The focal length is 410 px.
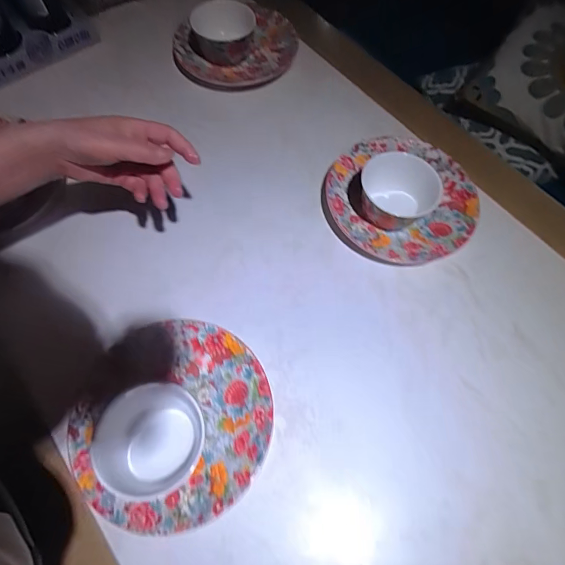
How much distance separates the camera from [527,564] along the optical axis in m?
0.419

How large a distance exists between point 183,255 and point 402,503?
39.1cm

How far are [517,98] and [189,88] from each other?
68.3 centimetres

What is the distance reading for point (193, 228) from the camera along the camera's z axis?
1.844 ft

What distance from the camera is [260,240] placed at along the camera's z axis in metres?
0.561

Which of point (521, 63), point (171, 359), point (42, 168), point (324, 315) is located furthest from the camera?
point (521, 63)

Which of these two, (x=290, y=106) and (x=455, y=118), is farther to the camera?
(x=455, y=118)

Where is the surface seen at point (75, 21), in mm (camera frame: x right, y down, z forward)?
(-353, -446, 678)

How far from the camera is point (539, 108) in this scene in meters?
0.845

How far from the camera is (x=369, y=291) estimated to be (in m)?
0.530

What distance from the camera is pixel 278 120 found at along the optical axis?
692mm

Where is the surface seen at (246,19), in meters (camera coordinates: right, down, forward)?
(-0.061, -0.449, 0.677)

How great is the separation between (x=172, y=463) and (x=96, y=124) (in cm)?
34.0

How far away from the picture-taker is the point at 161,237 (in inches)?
21.86

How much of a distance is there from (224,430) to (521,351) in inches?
14.41

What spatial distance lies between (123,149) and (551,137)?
885 mm

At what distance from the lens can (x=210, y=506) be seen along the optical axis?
404 mm

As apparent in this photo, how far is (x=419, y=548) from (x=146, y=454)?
29.2cm

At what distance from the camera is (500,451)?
18.12 inches

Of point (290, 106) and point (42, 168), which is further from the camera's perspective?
point (290, 106)

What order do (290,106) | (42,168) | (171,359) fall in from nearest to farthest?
(42,168), (171,359), (290,106)

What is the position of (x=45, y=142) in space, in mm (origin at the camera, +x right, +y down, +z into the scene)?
(-218, -129, 369)
